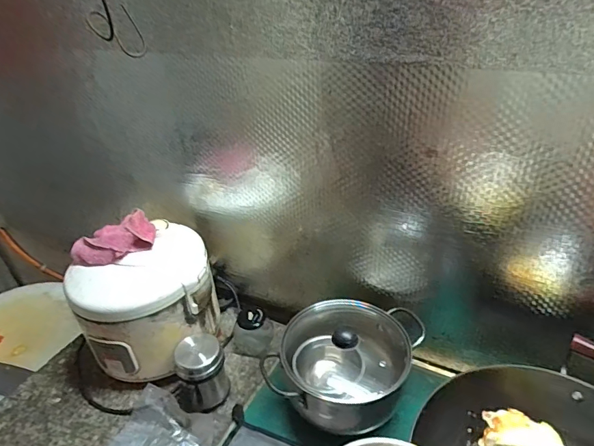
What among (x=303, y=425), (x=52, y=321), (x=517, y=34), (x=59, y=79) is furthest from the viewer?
(x=52, y=321)

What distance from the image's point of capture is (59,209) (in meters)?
1.354

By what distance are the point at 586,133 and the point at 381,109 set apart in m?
0.392

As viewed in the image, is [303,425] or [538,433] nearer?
[538,433]

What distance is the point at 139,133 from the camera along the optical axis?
3.112 feet

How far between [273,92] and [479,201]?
0.372m

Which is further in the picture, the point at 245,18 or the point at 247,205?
the point at 247,205

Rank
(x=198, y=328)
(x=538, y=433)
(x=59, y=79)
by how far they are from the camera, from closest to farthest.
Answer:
1. (x=538, y=433)
2. (x=198, y=328)
3. (x=59, y=79)

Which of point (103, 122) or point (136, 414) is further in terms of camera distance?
point (103, 122)

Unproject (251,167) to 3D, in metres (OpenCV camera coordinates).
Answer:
(-0.087, -0.107, 0.806)

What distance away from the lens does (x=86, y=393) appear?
0.851 m

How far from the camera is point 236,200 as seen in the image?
0.875 meters

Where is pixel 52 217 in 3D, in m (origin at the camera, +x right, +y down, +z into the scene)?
(-0.788, -0.017, 1.374)

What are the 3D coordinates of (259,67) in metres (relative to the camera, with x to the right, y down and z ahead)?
(-0.062, -0.256, 0.693)

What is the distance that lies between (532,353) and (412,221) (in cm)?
32.7

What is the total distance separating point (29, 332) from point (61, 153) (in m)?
0.505

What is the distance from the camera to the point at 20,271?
1462mm

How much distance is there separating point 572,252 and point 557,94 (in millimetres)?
283

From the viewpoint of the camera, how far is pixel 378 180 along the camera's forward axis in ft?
2.283

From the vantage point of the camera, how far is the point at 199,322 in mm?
836

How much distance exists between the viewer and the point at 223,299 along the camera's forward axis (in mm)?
1013

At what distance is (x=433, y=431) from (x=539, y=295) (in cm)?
27.4

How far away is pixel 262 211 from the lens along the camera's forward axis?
2.830 ft
